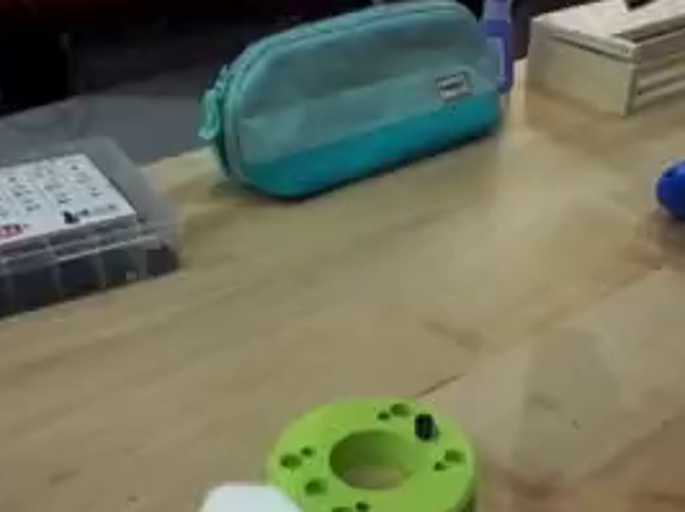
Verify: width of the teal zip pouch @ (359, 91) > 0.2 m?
No
